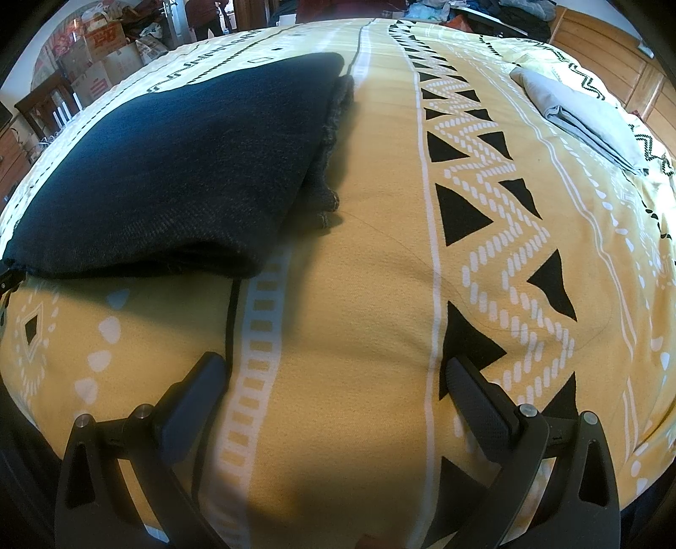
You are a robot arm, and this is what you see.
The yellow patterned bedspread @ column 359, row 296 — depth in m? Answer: 0.11 metres
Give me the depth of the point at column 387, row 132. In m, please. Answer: 0.18 metres
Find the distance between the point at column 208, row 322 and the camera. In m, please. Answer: 0.11 metres
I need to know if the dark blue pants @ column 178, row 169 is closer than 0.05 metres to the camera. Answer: nope
